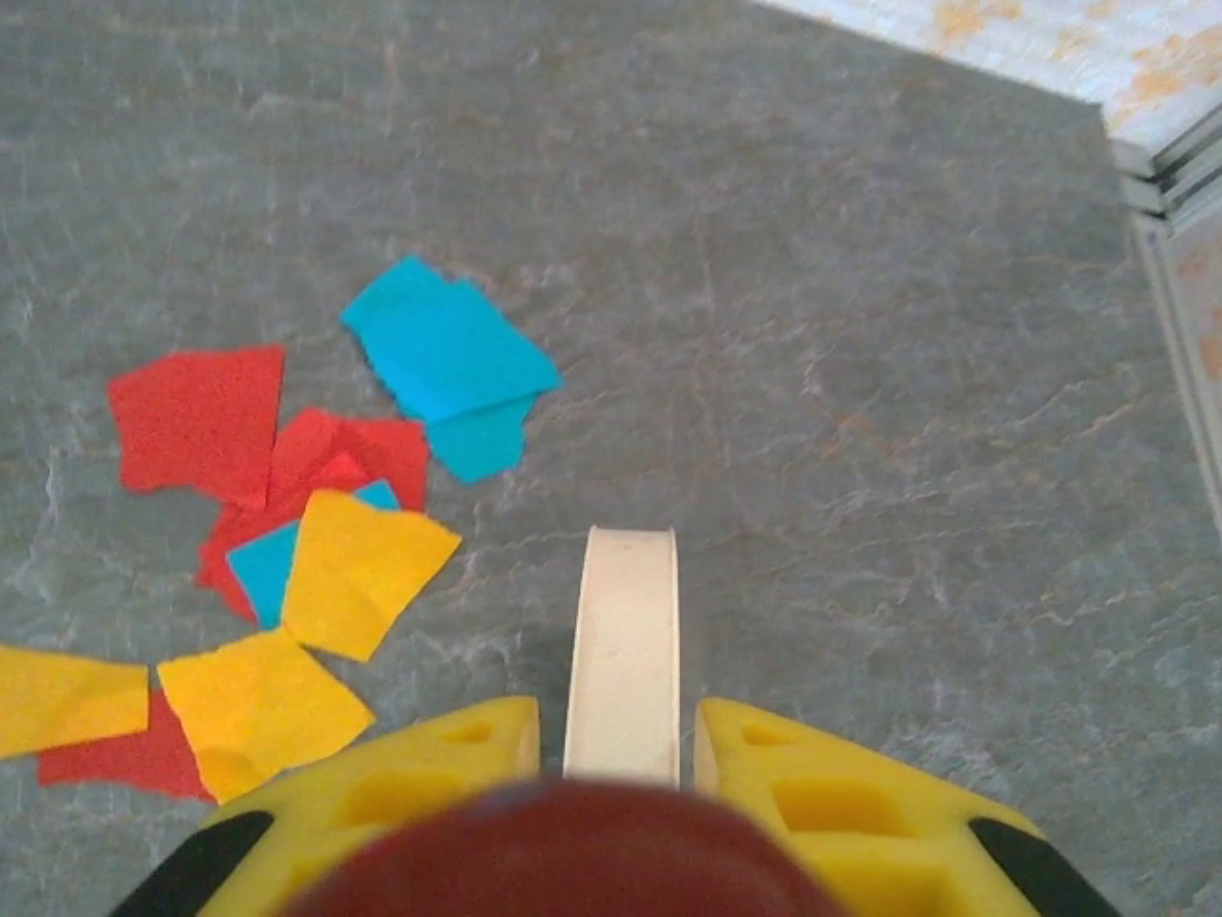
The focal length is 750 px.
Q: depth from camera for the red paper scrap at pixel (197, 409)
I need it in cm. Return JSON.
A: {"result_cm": 26}
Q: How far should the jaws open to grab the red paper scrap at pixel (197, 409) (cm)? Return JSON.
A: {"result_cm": 5}
